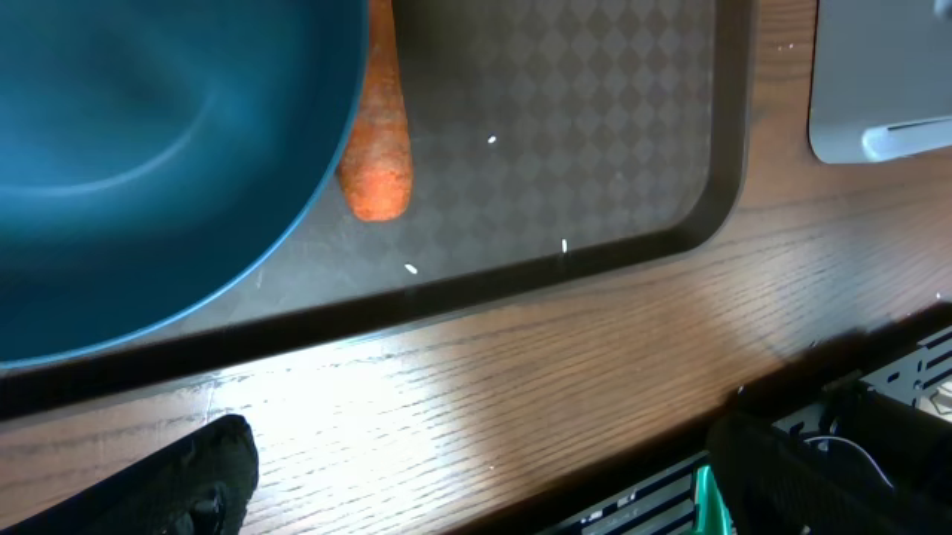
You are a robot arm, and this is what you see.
To come in line with the gripper, the carrot near [375, 170] has to travel across the image to the right.
The carrot near [375, 170], compared to the brown serving tray near [576, 97], appears on the left side in the image.
For the brown serving tray near [576, 97] to end up where the dark blue bowl near [180, 98] is, the camera-frame move is 6.1 inches to the left, 0.9 inches down and 2.5 inches back.
